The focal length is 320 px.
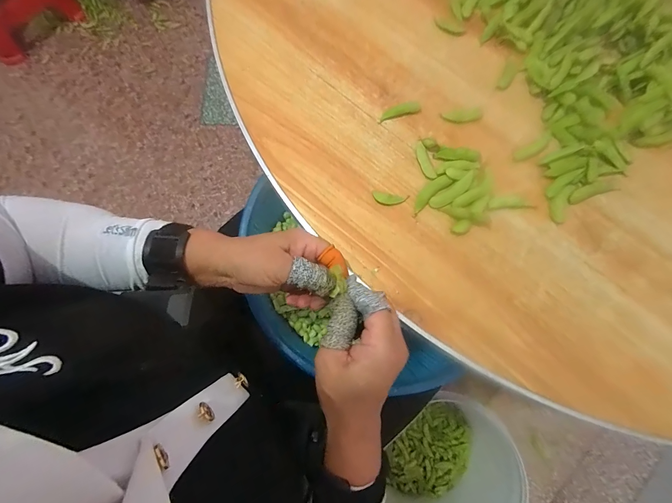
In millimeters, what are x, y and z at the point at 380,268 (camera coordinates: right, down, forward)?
(45, 17, 320)

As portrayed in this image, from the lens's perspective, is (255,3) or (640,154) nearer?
(640,154)

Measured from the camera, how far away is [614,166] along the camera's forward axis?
34.4 centimetres

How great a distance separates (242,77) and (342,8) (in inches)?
6.08

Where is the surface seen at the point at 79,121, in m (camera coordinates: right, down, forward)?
(-0.999, -0.508, 1.241)

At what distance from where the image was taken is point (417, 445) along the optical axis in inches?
33.00

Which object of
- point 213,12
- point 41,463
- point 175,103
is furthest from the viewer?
point 175,103

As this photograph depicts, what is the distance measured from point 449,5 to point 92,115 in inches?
55.38

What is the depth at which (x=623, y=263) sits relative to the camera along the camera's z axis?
1.068 feet

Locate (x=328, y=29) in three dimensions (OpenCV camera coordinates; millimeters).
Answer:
(-9, -269, 387)

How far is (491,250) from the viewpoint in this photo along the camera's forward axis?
324 mm

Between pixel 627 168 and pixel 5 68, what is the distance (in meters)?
2.05

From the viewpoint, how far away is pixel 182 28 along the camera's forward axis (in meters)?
1.37

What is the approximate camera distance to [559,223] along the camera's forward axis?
332mm

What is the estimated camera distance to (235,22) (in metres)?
0.39

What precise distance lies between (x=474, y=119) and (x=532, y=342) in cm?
24.4

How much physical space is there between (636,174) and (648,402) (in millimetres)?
232

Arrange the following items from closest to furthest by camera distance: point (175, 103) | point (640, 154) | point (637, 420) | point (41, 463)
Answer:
point (41, 463) < point (637, 420) < point (640, 154) < point (175, 103)

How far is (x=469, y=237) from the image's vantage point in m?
0.33

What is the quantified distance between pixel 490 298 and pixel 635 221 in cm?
18.3

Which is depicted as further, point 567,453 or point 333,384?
point 567,453

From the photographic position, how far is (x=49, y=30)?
1264 mm

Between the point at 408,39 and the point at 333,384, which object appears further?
the point at 408,39
